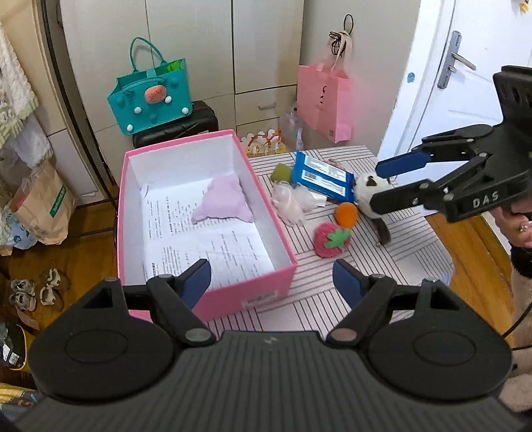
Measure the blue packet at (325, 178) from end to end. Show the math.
Actual size ≈ 12.7 cm
Opposite edges: (293, 165), (353, 190)
Apparent size = √((353 - 293)² + (190 - 165)²) = 65 px
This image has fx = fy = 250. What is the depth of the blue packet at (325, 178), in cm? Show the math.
Depth = focal length · actual size / apparent size = 250 · 12.7 / 65 = 48.8 cm
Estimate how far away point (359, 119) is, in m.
0.85
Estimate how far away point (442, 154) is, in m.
0.20
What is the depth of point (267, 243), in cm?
37.5
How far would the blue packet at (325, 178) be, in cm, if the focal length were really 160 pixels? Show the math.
Depth = focal length · actual size / apparent size = 160 · 12.7 / 65 = 31.3 cm
